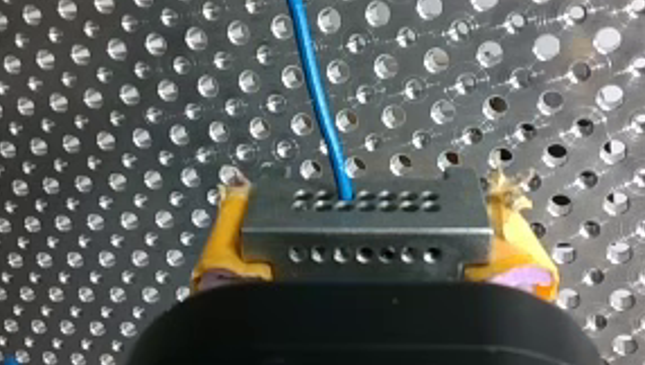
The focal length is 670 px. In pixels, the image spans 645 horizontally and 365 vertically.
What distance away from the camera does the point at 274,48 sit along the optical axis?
0.897 ft

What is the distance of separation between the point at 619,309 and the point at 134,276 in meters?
0.23

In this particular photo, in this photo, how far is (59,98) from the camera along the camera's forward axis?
0.33 metres

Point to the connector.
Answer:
(364,226)

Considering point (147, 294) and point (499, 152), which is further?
point (147, 294)

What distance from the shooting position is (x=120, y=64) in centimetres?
30.3

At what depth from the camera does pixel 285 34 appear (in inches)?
10.63

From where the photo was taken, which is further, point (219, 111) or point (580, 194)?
point (219, 111)

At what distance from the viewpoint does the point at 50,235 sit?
0.36m

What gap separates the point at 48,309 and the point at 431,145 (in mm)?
243

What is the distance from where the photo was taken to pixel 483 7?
0.24 m

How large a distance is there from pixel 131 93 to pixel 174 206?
5.5cm

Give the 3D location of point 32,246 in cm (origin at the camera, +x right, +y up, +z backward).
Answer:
(-15.1, -3.4, -36.6)

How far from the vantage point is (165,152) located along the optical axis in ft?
1.03

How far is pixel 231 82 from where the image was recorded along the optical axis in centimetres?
28.6

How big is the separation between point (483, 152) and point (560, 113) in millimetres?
32

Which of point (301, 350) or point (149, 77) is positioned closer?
point (301, 350)

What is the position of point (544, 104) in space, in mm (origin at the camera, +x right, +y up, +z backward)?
(81, 28, -242)
